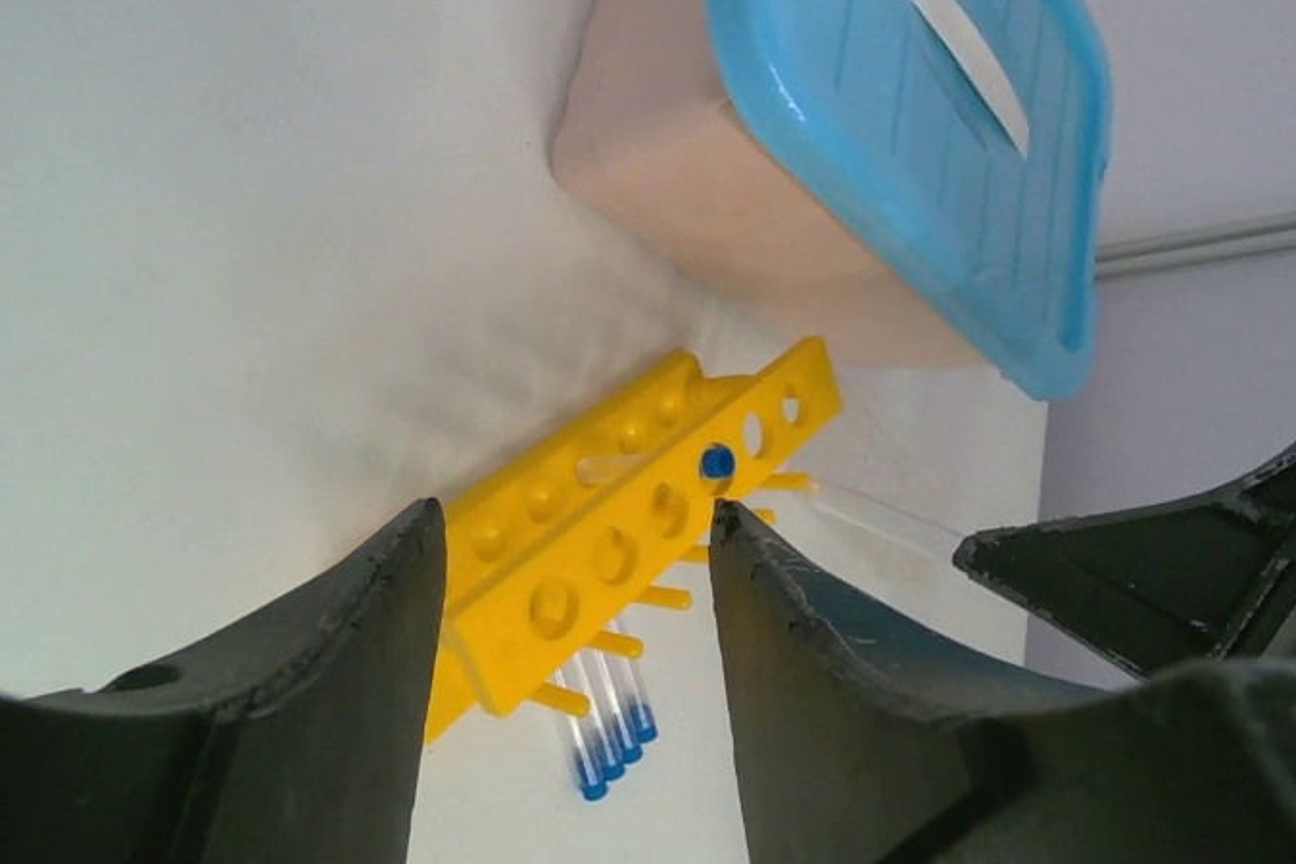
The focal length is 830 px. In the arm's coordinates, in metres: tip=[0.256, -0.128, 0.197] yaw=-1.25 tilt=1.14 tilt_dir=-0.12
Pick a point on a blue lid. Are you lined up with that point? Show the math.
Blue lid: at (912, 68)
Going straight down, the gripper lands at: (214, 508)
Offset right in the image ≈ 0.220 m
Offset up in the image ≈ 0.179 m
Image right, in the arm's axes = (cos(yaw), sin(yaw)) = (cos(-1.25), sin(-1.25)) = (0.315, -0.949)
Image up, in the arm's axes = (-sin(yaw), cos(yaw)) = (0.949, 0.315)
Move = offset right * image right + offset up * image up = 0.220 * (0.315, -0.949) + 0.179 * (0.949, 0.315) = (0.239, -0.152) m
Goal = tip + move = (0.256, -0.128) + (0.239, -0.152) = (0.495, -0.280) m
Distance to move = sqrt(0.239^2 + (-0.152)^2) = 0.283 m
Lined up (within 0.02 m)? 0.283 >= 0.02, so no
